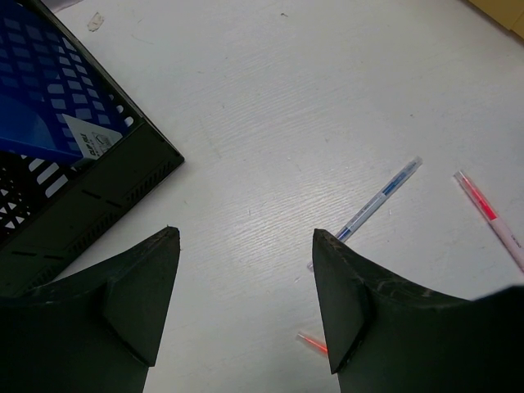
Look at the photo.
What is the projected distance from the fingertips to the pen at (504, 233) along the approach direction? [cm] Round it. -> Approx. 8 centimeters
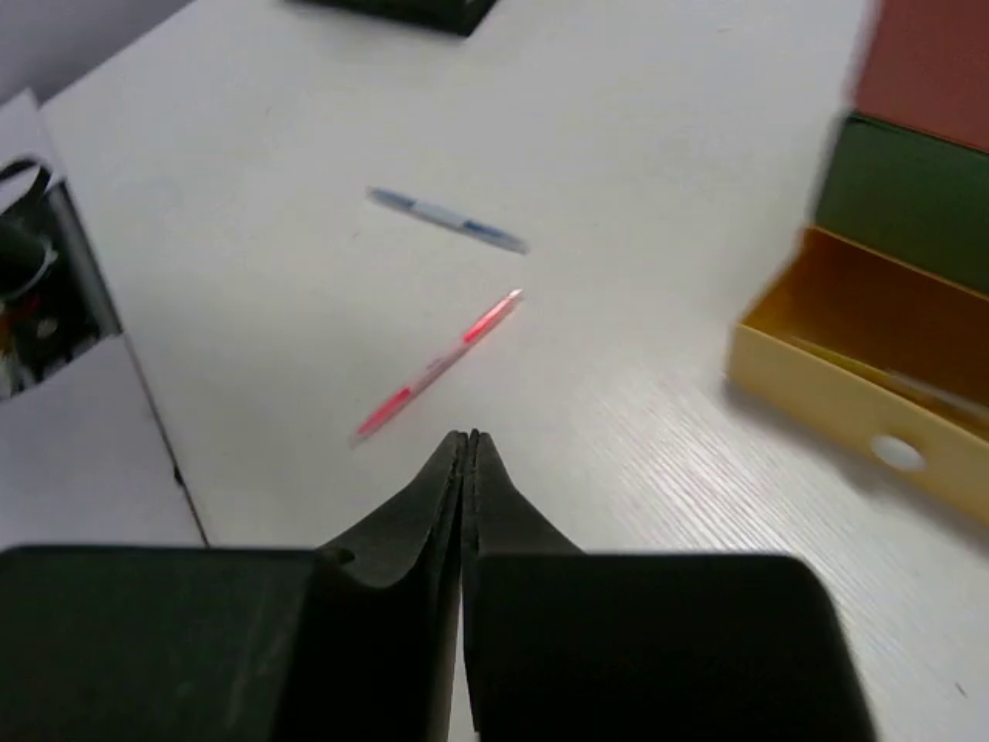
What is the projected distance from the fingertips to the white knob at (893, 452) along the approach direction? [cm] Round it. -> Approx. 7 centimeters
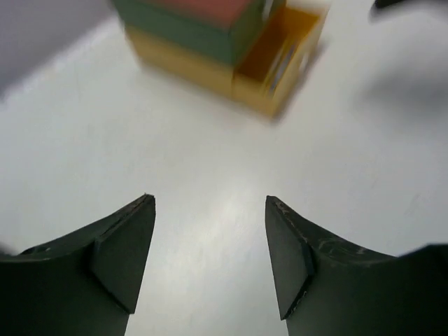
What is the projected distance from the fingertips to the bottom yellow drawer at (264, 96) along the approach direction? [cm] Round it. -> Approx. 25 centimeters
